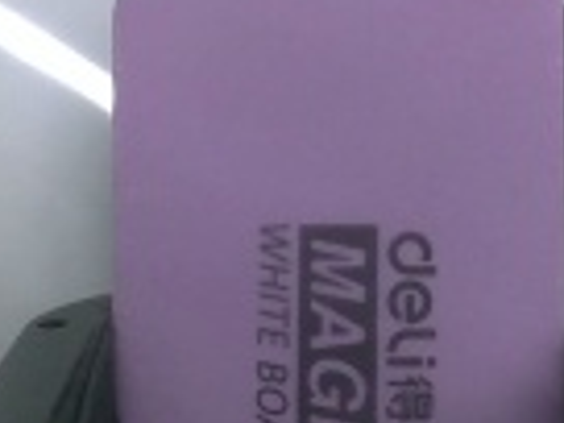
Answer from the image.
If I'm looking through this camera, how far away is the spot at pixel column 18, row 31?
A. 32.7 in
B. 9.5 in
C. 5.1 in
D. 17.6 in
C. 5.1 in
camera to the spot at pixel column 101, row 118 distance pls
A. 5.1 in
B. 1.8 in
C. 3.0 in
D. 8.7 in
A. 5.1 in
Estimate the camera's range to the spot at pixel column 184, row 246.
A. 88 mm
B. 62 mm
A. 88 mm
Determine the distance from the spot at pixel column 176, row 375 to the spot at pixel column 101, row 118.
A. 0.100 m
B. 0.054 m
B. 0.054 m
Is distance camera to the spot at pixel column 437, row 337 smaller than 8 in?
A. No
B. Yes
B. Yes
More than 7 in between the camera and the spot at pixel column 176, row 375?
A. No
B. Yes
A. No
